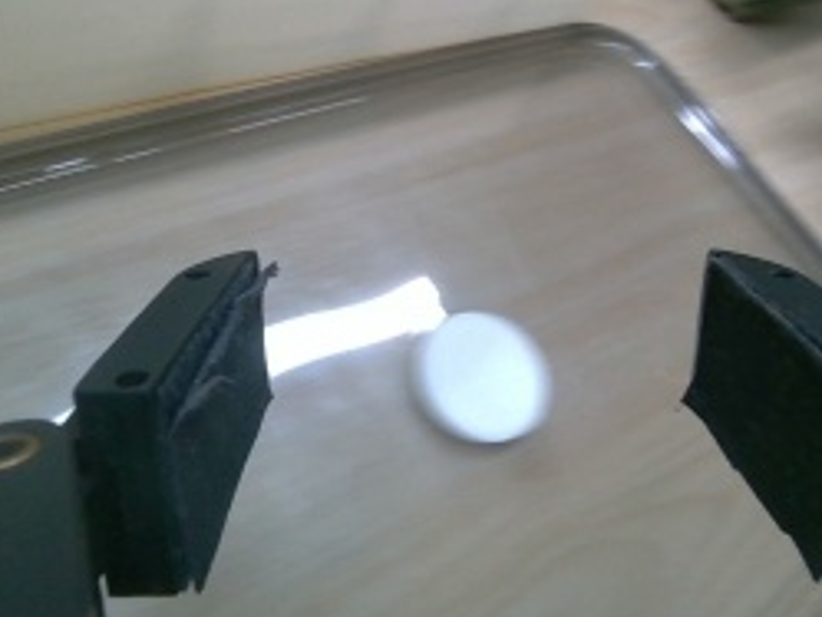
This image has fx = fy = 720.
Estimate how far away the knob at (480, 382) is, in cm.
19.1
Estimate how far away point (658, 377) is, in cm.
20.9
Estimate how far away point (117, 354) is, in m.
0.07
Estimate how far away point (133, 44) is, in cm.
17.4
